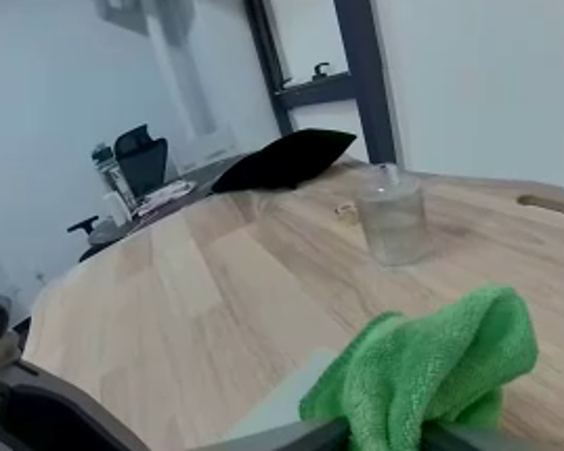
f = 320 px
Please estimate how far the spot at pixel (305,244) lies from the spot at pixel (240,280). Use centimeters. Approximately 9cm.
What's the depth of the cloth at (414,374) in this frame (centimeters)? Approximately 9cm.
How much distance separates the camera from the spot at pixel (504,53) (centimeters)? Approximately 59cm.
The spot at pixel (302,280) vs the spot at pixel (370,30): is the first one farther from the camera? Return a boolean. False
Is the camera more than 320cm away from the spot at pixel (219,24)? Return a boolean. False
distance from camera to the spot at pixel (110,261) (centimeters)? Approximately 65cm.
